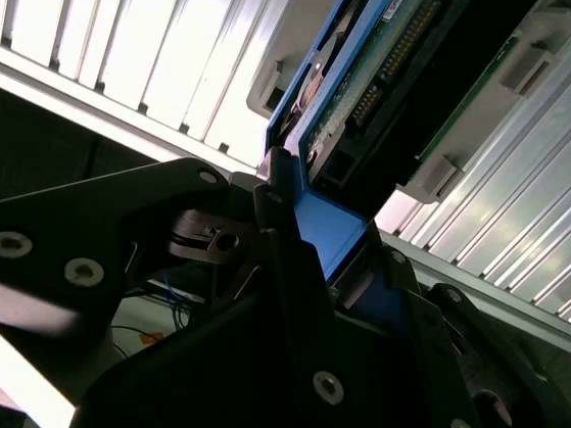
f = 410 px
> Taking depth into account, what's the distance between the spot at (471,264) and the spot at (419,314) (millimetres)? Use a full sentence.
The actual distance between the spot at (471,264) and the spot at (419,314) is close to 393 mm.
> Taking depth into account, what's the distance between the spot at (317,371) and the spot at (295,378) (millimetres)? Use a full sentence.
The actual distance between the spot at (317,371) and the spot at (295,378) is close to 5 mm.
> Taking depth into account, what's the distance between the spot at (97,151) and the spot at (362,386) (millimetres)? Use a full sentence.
The actual distance between the spot at (97,151) and the spot at (362,386) is close to 1346 mm.
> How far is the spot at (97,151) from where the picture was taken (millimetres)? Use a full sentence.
The photo places the spot at (97,151) at a depth of 1256 mm.
